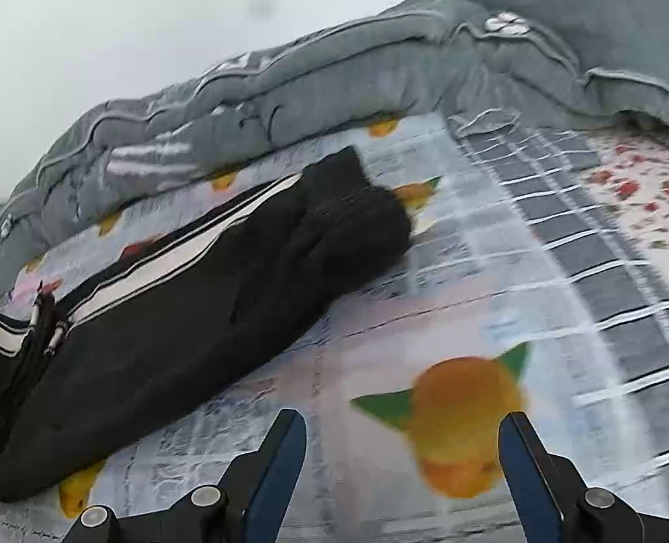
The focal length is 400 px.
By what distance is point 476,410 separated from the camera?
15.7 centimetres

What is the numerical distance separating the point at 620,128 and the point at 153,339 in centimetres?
55.5

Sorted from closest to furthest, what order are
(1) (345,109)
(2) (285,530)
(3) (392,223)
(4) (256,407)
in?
1. (2) (285,530)
2. (4) (256,407)
3. (3) (392,223)
4. (1) (345,109)

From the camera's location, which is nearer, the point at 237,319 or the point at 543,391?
the point at 543,391

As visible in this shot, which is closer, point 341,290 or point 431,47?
point 341,290

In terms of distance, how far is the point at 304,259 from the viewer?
222 mm

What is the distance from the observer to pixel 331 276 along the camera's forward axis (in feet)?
0.730

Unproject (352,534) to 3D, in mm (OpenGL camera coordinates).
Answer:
(4, -109, -142)

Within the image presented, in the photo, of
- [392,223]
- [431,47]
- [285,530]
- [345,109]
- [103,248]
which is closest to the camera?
[285,530]

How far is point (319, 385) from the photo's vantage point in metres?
0.198

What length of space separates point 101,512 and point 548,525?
0.096 metres

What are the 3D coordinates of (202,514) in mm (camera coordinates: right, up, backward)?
(-29, -47, -67)

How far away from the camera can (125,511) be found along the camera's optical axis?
17.5 cm

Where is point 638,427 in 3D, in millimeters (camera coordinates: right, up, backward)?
(127, -64, -124)

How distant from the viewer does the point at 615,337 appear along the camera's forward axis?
0.156m

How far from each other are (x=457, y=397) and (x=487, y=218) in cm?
16.0

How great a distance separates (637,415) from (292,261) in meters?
0.193

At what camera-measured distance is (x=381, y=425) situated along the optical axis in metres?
0.169

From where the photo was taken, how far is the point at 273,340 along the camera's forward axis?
0.727ft

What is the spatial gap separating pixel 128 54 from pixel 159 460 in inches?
36.61

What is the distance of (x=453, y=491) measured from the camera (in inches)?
5.52

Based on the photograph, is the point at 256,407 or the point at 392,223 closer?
the point at 256,407

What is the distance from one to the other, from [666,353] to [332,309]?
0.191 m
